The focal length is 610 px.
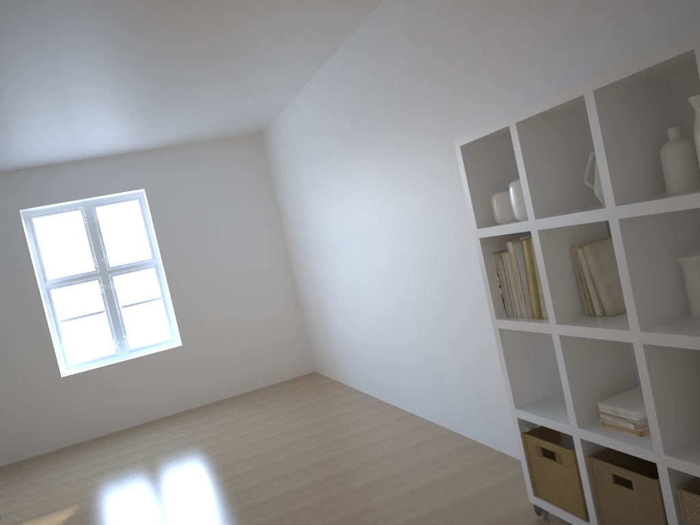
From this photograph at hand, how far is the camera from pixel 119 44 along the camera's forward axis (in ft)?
11.3

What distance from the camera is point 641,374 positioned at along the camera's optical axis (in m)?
1.97

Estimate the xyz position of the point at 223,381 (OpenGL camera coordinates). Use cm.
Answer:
(-138, -120, -665)

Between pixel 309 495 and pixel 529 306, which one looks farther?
pixel 309 495

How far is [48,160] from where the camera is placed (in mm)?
5861

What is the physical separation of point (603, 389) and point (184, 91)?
368cm

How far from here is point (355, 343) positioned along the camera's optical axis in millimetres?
5517

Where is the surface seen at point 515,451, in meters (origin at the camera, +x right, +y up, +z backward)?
(0.94, -1.02, -3.45)

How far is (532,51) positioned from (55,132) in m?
3.98

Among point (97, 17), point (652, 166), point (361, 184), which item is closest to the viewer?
point (652, 166)

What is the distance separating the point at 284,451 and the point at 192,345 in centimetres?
246

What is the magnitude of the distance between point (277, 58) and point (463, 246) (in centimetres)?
200

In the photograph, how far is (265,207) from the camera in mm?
6860

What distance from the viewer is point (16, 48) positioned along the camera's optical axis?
126 inches

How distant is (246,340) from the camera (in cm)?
675

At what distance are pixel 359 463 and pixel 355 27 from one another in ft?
9.40

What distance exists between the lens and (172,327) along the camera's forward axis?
6.67 metres

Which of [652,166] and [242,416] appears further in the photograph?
[242,416]

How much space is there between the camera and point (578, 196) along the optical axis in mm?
2360

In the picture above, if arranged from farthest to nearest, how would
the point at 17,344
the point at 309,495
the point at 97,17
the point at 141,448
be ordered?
the point at 17,344, the point at 141,448, the point at 309,495, the point at 97,17

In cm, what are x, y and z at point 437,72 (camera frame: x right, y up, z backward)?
(48, 109, -330)

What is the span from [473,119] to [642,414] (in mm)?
1656

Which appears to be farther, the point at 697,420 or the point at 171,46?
the point at 171,46
